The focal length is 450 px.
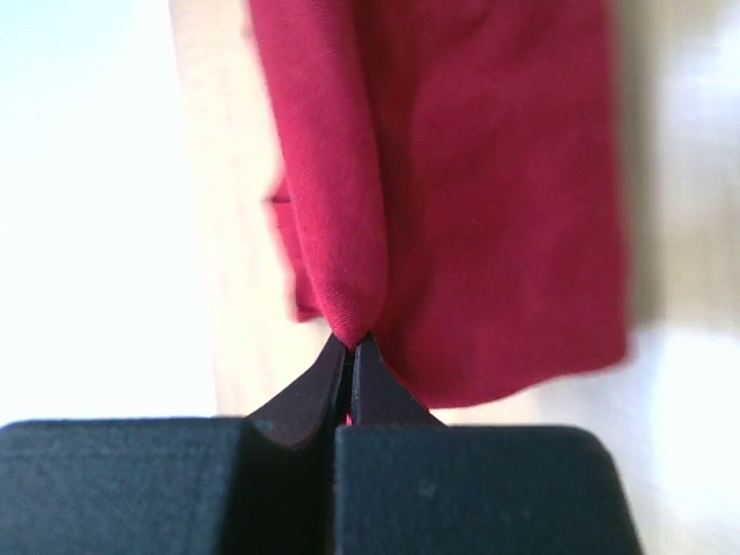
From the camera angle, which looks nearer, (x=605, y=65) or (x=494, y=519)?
(x=494, y=519)

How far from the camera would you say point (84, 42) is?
0.47 m

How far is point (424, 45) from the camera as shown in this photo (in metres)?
0.19

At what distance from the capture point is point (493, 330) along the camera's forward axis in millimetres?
193

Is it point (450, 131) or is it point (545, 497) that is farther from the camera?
point (450, 131)

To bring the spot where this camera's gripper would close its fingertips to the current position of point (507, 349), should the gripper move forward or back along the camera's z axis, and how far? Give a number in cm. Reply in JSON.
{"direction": "forward", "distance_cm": 4.3}

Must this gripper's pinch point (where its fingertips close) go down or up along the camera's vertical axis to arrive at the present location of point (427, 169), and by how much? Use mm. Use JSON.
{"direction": "up", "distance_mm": 67}

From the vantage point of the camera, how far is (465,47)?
0.19 metres

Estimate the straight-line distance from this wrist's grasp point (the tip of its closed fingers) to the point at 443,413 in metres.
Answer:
0.17

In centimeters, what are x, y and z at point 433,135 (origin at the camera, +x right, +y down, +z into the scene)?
(2.6, -6.3, 19.4)

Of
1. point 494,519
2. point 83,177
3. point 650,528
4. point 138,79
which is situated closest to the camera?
point 494,519

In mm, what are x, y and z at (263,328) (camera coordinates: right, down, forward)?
(-108, 45, 443)

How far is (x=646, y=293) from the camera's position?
20.0cm

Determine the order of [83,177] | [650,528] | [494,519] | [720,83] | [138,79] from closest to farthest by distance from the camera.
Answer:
[494,519], [720,83], [650,528], [83,177], [138,79]

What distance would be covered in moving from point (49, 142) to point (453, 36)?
0.45 meters

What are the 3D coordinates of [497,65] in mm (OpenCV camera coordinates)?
(54, -94, 194)

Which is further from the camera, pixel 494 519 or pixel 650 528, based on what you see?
pixel 650 528

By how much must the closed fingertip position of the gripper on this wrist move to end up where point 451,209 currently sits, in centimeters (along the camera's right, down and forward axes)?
(4.0, -5.0, 4.7)

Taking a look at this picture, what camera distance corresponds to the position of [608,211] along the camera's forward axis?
0.19m

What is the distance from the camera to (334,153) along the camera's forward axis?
0.478ft

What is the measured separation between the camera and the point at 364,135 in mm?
151

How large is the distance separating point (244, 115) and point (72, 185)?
217 millimetres

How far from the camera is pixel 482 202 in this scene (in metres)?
0.20

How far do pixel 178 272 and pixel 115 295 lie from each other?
0.250 ft

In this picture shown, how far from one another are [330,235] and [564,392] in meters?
0.16

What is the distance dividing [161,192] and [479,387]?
0.48 metres

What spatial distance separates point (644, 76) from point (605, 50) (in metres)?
0.02
